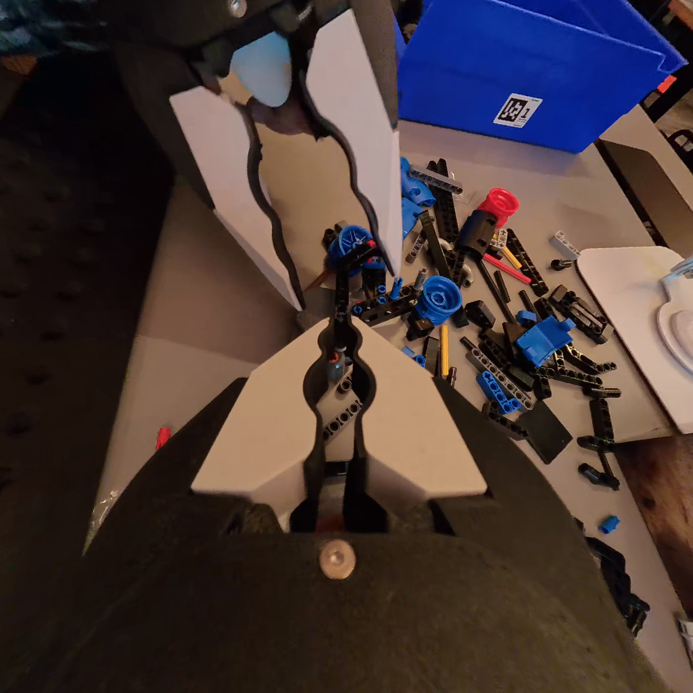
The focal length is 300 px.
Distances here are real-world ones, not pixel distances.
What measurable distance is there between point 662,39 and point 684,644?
53.7cm

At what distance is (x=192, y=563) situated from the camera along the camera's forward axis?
48mm

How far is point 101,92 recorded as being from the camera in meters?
0.216

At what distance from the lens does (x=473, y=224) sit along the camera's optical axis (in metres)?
0.271

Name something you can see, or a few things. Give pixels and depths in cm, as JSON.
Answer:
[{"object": "thin black beam", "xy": [340, 296], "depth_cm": 16.3}]

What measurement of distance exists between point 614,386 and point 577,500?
106mm

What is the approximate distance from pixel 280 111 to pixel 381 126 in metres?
0.061

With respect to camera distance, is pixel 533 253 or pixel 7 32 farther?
pixel 533 253

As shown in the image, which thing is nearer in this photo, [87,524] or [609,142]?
[87,524]

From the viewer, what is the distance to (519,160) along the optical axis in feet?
1.181

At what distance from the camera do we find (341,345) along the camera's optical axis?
136 millimetres

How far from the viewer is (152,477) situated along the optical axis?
0.211 feet

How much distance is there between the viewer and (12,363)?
0.439 ft

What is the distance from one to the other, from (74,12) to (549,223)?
399mm

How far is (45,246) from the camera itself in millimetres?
160

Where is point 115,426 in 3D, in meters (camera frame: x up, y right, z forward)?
(-0.041, -0.117, 0.151)

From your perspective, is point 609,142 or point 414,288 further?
point 609,142

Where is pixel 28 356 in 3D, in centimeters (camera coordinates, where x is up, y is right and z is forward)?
(-0.5, -14.6, 13.7)
